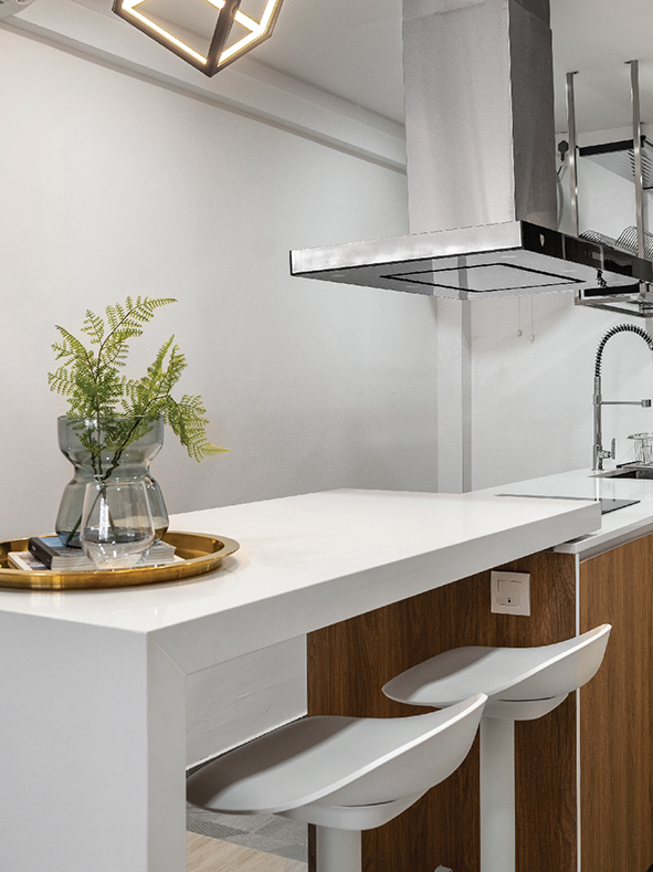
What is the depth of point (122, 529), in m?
1.364
